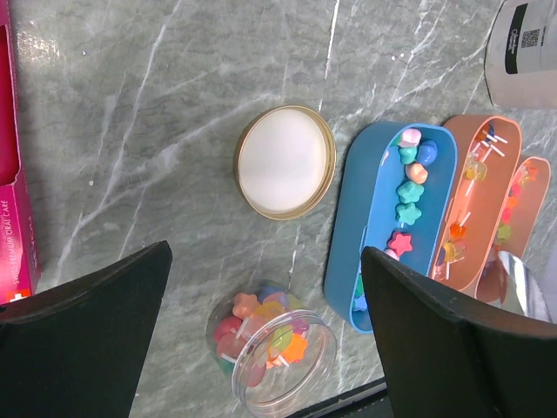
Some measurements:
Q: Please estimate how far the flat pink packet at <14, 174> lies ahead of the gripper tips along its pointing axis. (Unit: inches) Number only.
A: 1.2
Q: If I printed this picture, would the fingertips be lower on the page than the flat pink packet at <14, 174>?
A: yes
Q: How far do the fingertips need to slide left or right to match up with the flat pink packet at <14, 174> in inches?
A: 4.6 left
